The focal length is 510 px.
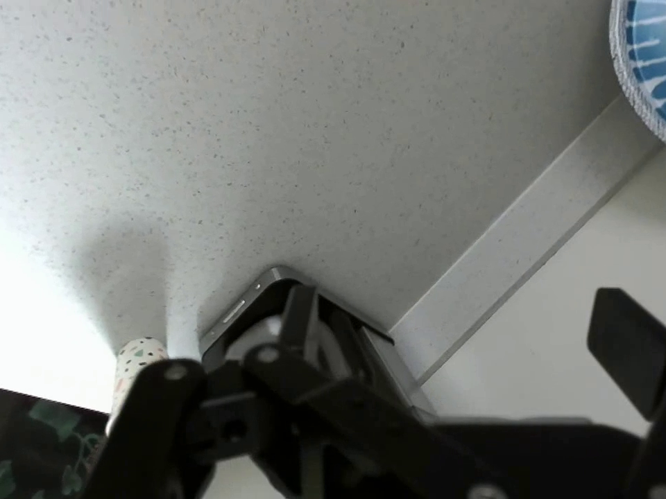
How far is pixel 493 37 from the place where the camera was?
59.5 cm

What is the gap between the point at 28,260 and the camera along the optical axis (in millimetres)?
538

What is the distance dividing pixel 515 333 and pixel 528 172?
0.236 metres

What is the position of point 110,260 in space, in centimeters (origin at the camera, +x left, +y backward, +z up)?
(24.4, -57.2, -1.3)

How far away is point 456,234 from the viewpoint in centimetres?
74.9

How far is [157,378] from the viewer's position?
10.6 centimetres

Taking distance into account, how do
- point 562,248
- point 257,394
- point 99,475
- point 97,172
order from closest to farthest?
point 99,475
point 257,394
point 97,172
point 562,248

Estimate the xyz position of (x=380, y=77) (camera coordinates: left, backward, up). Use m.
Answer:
(-0.054, -0.570, 0.193)

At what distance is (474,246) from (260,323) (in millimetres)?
346

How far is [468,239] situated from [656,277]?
255mm

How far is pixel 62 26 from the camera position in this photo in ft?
1.445

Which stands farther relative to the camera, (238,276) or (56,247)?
(238,276)

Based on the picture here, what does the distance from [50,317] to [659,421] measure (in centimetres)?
62.1

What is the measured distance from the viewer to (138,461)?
8.5cm

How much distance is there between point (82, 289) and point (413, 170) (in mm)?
417

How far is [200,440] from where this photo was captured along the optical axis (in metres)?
0.112

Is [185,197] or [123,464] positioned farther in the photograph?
[185,197]

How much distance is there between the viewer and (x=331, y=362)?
593mm

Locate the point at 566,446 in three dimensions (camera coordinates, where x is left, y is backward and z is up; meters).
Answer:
(-0.041, -0.088, -0.035)

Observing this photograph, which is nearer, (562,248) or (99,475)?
(99,475)

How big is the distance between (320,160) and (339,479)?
1.706ft

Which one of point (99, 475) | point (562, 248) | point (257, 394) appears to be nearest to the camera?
point (99, 475)

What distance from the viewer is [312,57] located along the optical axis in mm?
530
